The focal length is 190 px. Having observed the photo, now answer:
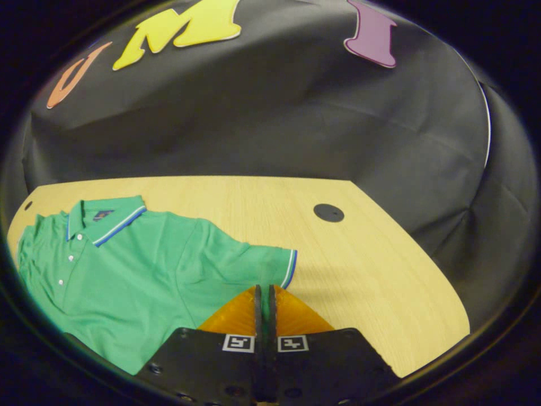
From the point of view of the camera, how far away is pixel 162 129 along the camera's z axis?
0.308 meters

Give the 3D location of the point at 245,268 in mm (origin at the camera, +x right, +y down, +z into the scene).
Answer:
(-26, 78, 176)

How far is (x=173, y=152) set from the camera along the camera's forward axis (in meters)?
0.350

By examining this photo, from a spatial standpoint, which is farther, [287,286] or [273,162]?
[273,162]

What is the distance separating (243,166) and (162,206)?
0.668 feet

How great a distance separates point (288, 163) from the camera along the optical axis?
0.394m

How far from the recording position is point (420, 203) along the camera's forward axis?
14.20 inches

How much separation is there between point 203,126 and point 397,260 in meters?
0.436

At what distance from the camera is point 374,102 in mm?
280

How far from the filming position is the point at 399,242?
239 millimetres

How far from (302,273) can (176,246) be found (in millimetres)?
149

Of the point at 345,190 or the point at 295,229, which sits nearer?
the point at 295,229

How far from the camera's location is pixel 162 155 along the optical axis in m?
0.351

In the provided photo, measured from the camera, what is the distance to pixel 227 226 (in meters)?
0.236

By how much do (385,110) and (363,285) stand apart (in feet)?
1.270

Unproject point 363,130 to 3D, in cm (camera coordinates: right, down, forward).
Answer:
(20.5, -18.2, 32.9)

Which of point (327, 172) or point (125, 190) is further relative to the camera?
point (327, 172)

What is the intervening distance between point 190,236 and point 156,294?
0.094 metres

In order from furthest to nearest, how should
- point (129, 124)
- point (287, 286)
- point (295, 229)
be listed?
point (129, 124) → point (295, 229) → point (287, 286)

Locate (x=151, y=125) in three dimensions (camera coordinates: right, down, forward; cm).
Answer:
(-25.6, -19.4, 29.4)

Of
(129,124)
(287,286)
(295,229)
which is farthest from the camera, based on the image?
(129,124)

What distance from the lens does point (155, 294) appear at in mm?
126

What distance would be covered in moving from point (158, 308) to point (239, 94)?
15.14 inches
